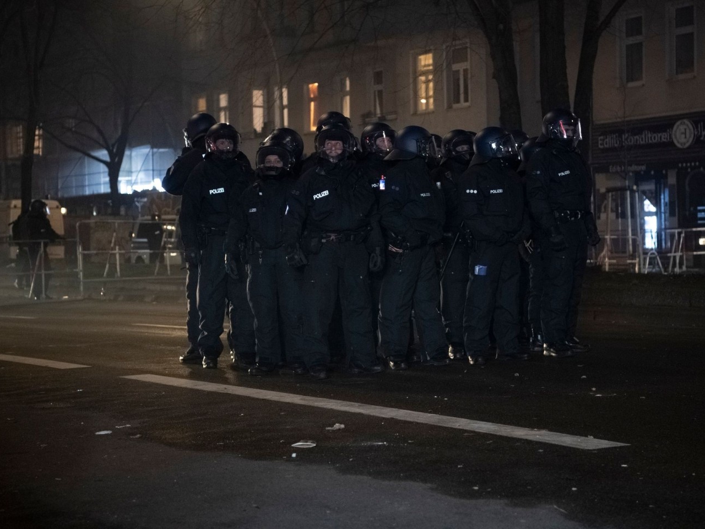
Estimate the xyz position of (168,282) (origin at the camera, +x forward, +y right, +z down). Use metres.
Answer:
(49.50, -4.01, 0.40)

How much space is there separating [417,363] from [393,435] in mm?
6858

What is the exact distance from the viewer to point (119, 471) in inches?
452

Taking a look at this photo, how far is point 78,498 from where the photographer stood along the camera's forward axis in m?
10.4

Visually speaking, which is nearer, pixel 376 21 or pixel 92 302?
pixel 92 302

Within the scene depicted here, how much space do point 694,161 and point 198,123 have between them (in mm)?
37316

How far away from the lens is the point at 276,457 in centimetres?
1195

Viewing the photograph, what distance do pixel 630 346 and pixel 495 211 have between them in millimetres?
3142

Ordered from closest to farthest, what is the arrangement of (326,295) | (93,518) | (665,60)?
(93,518), (326,295), (665,60)

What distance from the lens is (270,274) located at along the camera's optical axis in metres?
18.7

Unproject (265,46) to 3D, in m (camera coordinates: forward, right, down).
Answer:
(48.95, -1.89, -4.72)

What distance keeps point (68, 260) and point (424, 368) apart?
1641 inches

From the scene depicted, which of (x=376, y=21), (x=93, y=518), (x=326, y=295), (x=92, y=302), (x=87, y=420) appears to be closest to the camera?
(x=93, y=518)

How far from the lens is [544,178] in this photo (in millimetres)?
19880

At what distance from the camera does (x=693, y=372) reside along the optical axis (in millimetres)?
17733

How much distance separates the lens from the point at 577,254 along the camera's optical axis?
65.6ft

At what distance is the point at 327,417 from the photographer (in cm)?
1427

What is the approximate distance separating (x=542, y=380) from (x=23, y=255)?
29850mm

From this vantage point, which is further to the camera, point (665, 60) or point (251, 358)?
point (665, 60)

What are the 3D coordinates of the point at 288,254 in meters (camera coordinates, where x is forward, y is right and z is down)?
(18.13, -0.51, -0.08)

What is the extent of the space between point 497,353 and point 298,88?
57712 millimetres

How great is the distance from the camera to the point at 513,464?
1116cm

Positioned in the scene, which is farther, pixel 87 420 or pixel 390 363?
pixel 390 363
